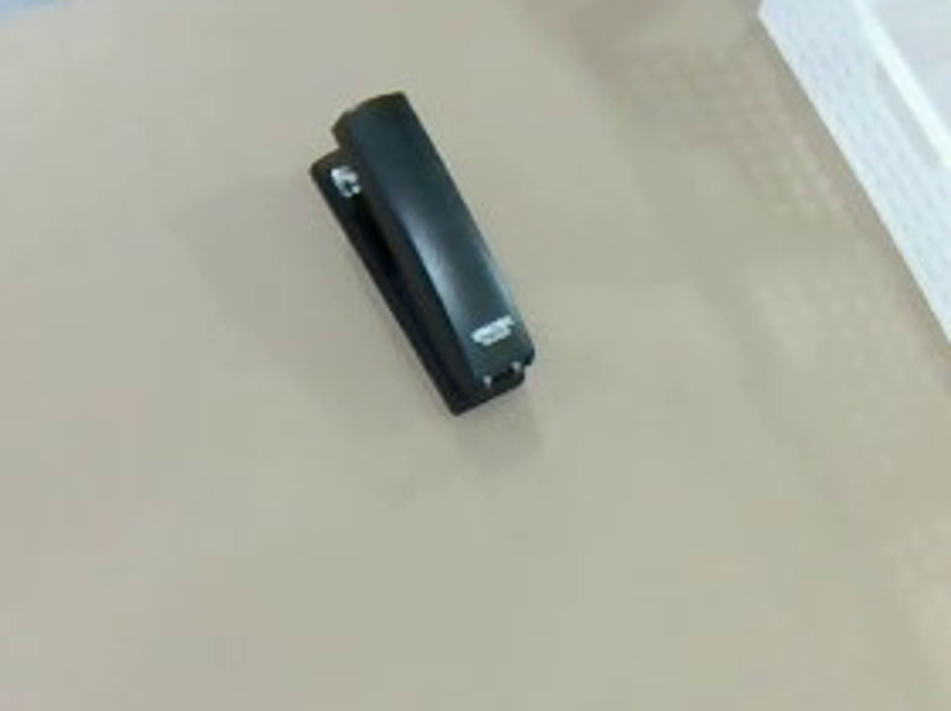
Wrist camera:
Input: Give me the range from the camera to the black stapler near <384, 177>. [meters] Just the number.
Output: 0.436
